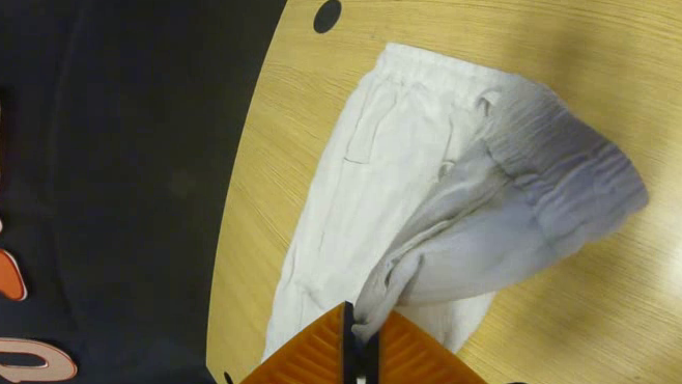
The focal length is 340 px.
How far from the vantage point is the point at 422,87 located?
0.254 m

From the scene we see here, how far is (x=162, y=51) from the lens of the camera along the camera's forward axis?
15.79 inches

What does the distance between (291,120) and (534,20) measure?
0.314 metres

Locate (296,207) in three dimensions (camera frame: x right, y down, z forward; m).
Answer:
(-0.053, 0.021, 0.396)

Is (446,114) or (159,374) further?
(159,374)

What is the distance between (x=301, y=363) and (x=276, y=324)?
35.8 centimetres

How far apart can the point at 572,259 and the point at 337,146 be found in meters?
0.242

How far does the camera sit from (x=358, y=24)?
1.090 feet

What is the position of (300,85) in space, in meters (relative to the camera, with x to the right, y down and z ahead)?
(-0.054, -0.156, 0.409)

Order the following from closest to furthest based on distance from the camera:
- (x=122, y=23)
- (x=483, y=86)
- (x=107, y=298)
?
(x=483, y=86) → (x=122, y=23) → (x=107, y=298)

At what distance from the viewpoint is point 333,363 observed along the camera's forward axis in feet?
0.314

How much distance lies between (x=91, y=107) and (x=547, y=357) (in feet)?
2.018

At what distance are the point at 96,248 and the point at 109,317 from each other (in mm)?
190

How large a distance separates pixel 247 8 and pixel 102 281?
2.012 ft

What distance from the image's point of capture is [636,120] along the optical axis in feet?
0.458

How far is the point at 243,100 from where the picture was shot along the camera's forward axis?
513 mm

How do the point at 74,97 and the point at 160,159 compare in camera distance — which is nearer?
the point at 74,97

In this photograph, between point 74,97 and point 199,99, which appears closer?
point 74,97

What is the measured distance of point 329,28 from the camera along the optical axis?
14.61 inches

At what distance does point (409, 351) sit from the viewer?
10.1cm

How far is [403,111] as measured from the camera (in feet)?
0.880

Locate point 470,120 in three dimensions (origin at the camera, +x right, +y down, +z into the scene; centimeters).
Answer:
(9.3, -5.7, 22.0)

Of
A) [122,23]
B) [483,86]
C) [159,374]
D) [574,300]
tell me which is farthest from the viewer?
[159,374]
